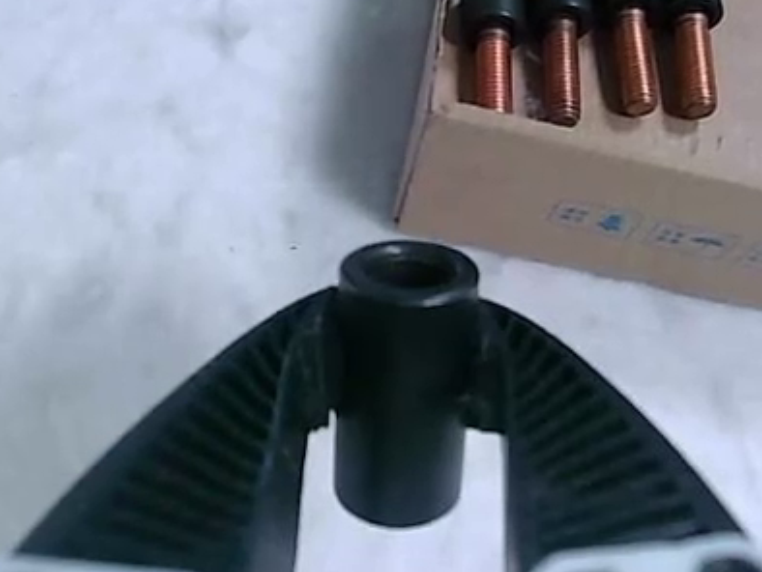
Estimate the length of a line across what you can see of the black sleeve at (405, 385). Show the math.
True size ≈ 2.0 cm
Edges: (339, 385), (476, 385)
Size in the image = 476 - 339 = 137 px
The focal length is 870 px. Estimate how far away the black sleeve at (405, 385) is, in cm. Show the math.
Distance = focal length · true size / size in the image = 870 · 2.0 / 137 = 12.7 cm
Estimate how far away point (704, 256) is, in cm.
19.8
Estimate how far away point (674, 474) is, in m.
0.09
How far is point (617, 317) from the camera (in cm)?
21.1
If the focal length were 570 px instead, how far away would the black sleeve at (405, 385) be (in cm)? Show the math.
Distance = focal length · true size / size in the image = 570 · 2.0 / 137 = 8.3 cm
